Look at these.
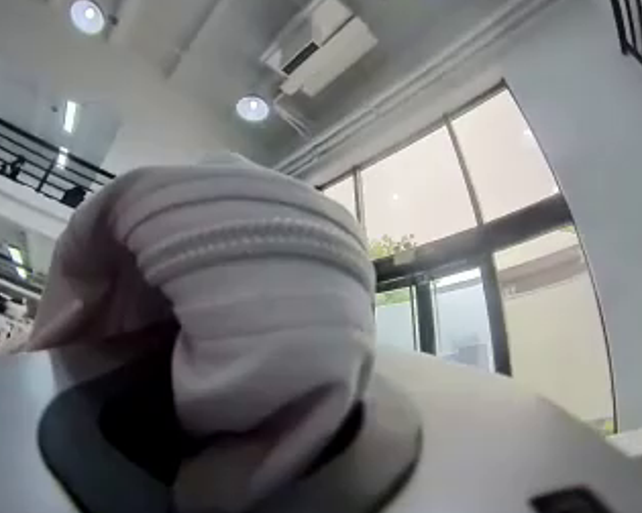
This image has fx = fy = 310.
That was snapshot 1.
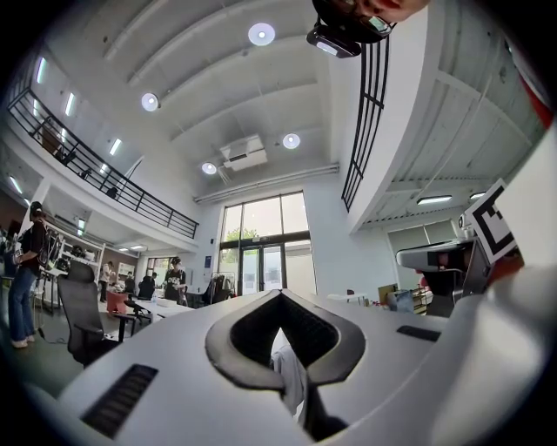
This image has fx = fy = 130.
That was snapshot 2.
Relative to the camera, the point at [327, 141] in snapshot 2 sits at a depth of 14.7 feet.
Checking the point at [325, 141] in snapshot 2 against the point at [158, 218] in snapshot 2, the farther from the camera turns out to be the point at [325, 141] in snapshot 2.
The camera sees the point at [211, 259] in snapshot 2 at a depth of 15.5 feet.
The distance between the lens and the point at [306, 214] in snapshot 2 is 14.9 feet.
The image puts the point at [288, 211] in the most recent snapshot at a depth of 16.5 feet.
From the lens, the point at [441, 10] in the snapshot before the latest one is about 12.3 feet away.
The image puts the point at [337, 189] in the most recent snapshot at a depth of 15.0 feet.
